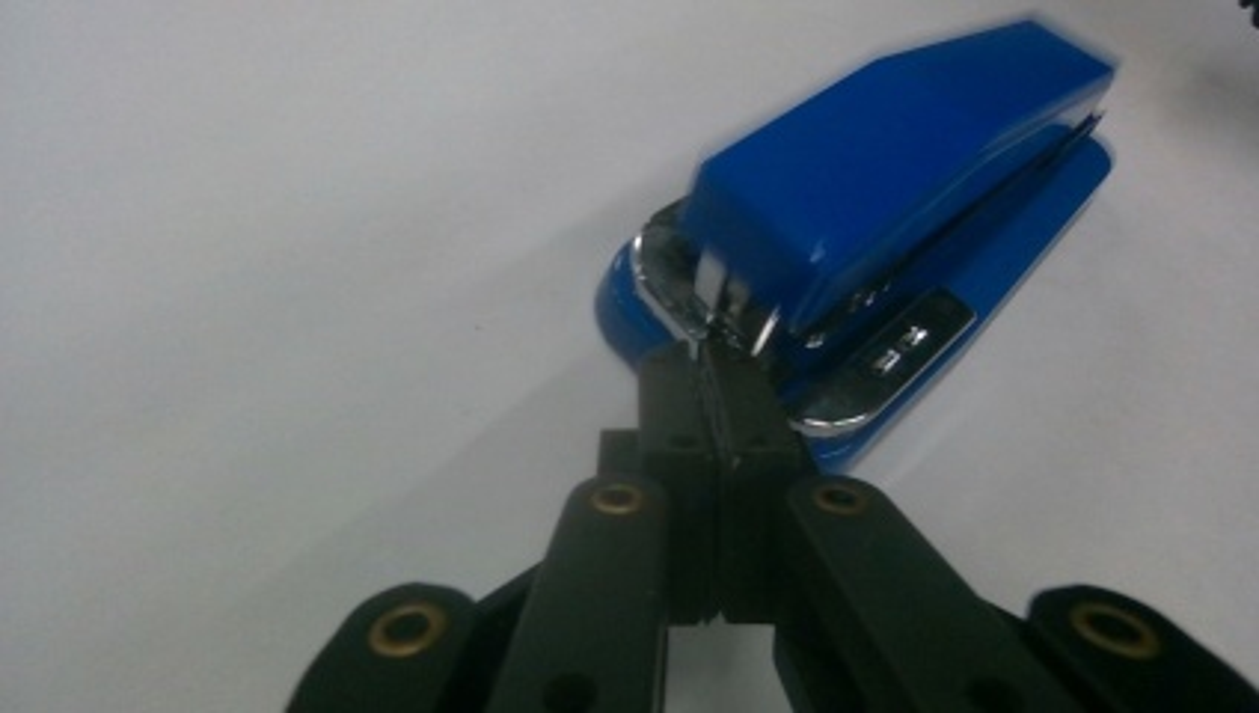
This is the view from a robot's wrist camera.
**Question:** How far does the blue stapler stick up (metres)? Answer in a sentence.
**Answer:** The blue stapler rises 0.041 m from the table.

